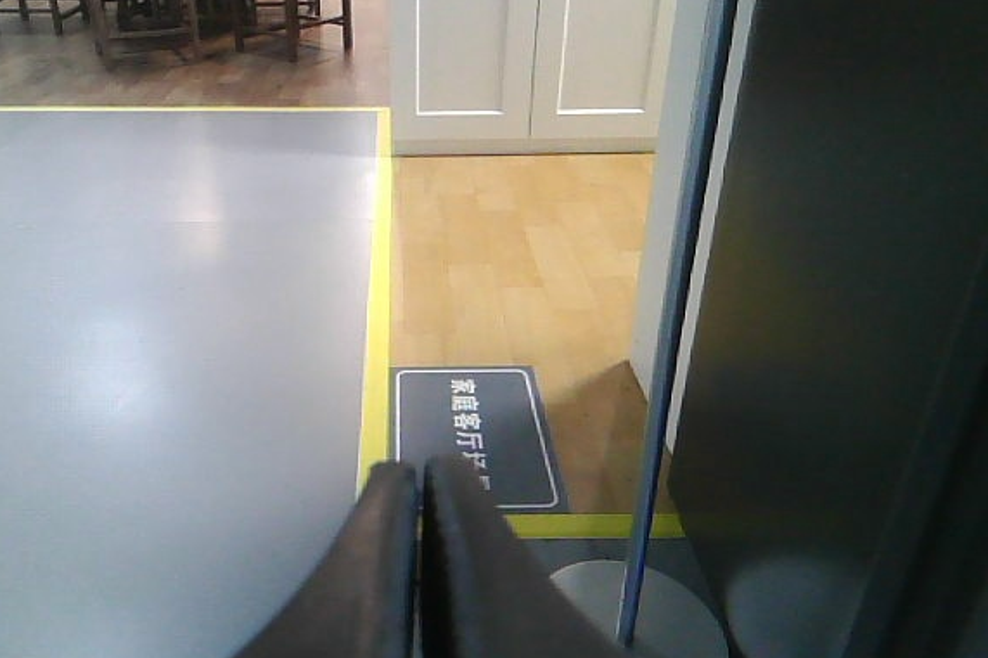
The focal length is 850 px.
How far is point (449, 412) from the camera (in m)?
1.637
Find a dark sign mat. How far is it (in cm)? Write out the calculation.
Pixel: (473, 432)
Endpoints: (393, 441), (549, 439)
Size in pixels = √((549 - 393)² + (441 - 439)²) = 156 px
Actual size ≈ 28.6 cm
Distance from the camera = focal length × actual size / size in pixels = 850 × 28.6 / 156 = 155.8 cm
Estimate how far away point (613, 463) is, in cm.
151.0
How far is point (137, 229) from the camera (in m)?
2.406
